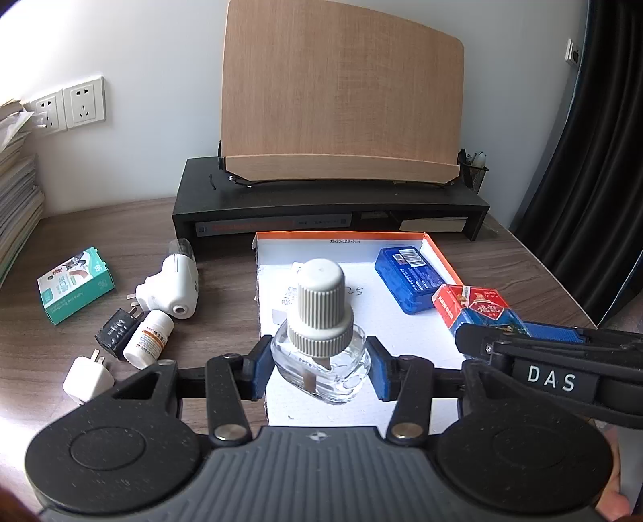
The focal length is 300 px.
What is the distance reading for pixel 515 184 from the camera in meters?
0.743

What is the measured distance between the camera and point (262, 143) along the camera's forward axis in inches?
14.56

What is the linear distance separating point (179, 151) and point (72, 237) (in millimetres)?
243

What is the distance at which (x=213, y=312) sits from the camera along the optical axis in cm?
31.4

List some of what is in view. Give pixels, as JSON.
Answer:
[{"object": "clear bottle", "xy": [320, 361]}]

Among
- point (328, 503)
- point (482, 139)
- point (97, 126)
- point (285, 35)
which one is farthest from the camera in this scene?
point (482, 139)

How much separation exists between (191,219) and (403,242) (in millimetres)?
273

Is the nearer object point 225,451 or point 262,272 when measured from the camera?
point 225,451

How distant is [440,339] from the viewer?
32.0 cm

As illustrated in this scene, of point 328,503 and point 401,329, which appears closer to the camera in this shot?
point 328,503

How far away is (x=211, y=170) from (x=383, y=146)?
0.860ft

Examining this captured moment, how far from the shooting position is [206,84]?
399mm

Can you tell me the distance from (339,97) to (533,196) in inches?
28.86

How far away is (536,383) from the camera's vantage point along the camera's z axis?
8.2 centimetres

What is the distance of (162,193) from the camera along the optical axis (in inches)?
19.50

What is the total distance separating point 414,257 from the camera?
37.4 centimetres

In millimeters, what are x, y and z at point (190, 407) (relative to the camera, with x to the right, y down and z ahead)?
(-115, 117, 229)

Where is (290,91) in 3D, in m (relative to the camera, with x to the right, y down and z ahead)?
(-0.041, -0.245, 0.347)
